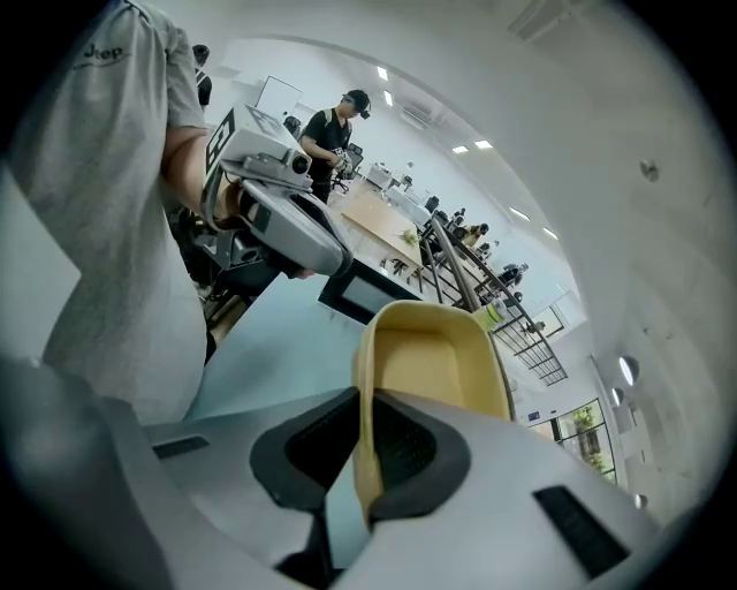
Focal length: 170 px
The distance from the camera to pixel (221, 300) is 88 centimeters.
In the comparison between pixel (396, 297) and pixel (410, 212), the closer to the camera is pixel (396, 297).
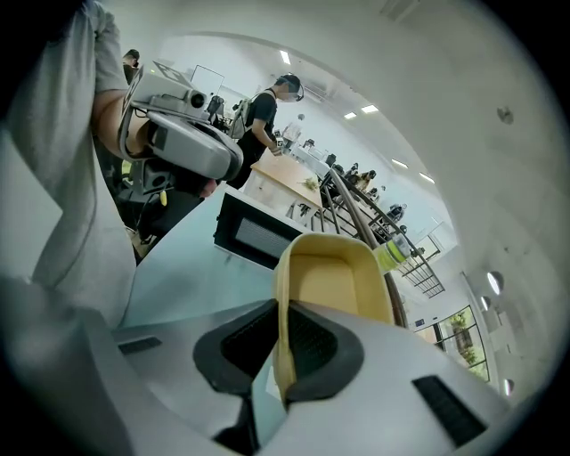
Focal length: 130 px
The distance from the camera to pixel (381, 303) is 13 centimeters.
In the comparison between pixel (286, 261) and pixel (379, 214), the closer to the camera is pixel (286, 261).
